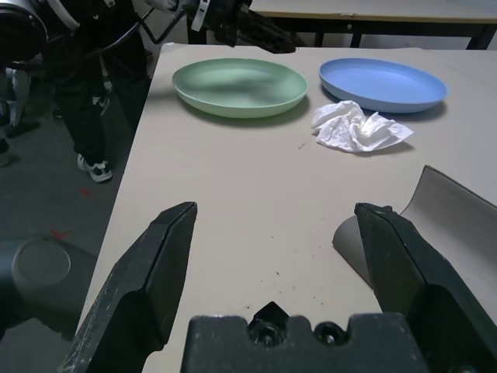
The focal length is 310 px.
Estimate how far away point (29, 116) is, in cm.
167.8
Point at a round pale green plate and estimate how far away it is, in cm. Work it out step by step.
Location: (225, 87)
Opposite edges: (175, 88), (307, 88)
Span in the image = 307 - 175 = 132 px
Real span ≈ 18.3 cm
Depth = focal length · real span / span in the image = 310 · 18.3 / 132 = 43.0 cm
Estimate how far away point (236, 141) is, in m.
0.33
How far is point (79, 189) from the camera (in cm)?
124.2
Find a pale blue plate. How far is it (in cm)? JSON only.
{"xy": [382, 85], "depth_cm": 48.7}
